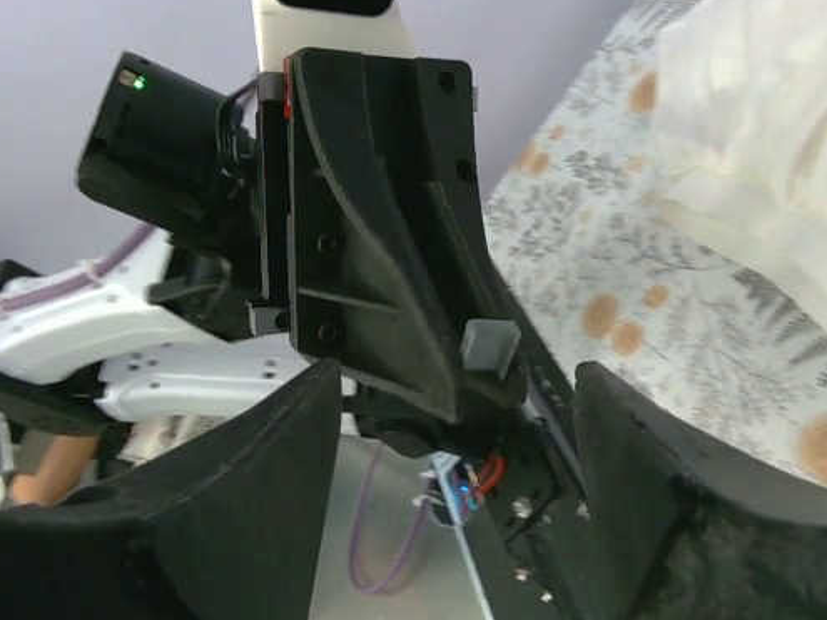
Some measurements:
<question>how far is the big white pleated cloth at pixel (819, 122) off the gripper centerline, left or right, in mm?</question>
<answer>Right 214 millimeters.</answer>
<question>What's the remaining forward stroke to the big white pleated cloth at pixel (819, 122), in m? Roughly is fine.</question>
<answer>0.25 meters.</answer>
